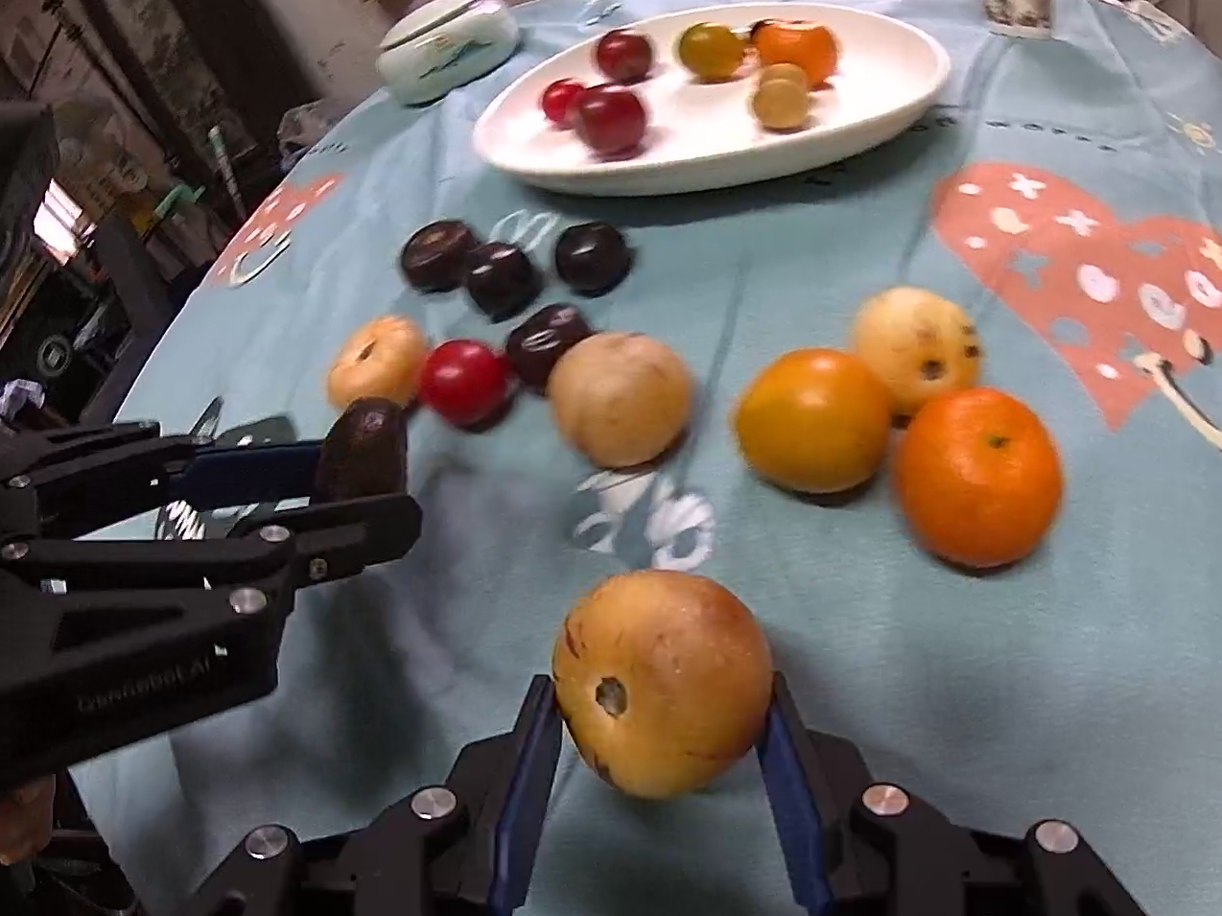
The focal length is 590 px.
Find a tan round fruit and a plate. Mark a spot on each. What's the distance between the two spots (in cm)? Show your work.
Tan round fruit: pixel (661, 661), depth ≈ 9.9 cm
Plate: pixel (725, 159), depth ≈ 18.3 cm
Offset in the image plane ≈ 16.2 cm
Depth offset = 18.3 − 9.9 = 8.4 cm
Distance = √(offset in the image plane² + depth offset²) = √(16.2² + 8.4²) = 18.2 cm
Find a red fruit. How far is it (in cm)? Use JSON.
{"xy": [464, 380], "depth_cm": 18.8}
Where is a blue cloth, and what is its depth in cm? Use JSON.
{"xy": [1050, 669], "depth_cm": 12.3}
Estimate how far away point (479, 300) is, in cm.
21.7
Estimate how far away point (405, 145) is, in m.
0.352
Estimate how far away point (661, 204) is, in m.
0.227
